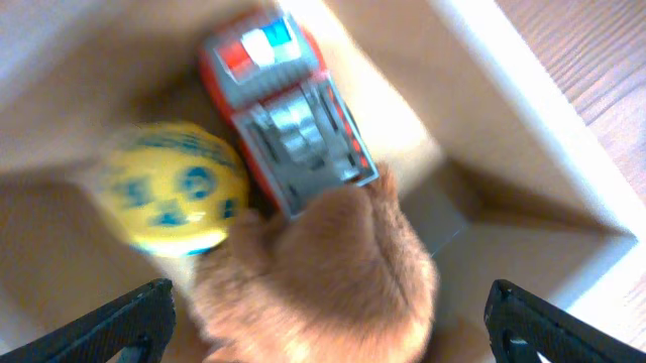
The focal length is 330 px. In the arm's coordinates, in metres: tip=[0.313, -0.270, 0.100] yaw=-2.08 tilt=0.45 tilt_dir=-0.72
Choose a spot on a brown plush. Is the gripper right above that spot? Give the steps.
Brown plush: pixel (315, 291)
Going straight down, the gripper lands at: (314, 268)
Gap right in the picture ≈ 0.000 m
Gap up in the picture ≈ -0.009 m
Picture right, in the arm's axes = (cos(yaw), sin(yaw)) = (cos(-2.08), sin(-2.08)) = (-0.487, -0.873)
Picture up, in the arm's axes = (-sin(yaw), cos(yaw)) = (0.873, -0.487)
Move = gap right × picture right + gap up × picture up = 0.000 × (-0.487, -0.873) + (-0.009) × (0.873, -0.487) = (-0.008, 0.004) m
Goal = tip + move = (0.313, -0.270) + (-0.008, 0.004) = (0.305, -0.266) m
Length of the move = √((-0.008)² + 0.004²) = 0.009 m
Lined up (within 0.02 m)? 0.009 < 0.02, so yes
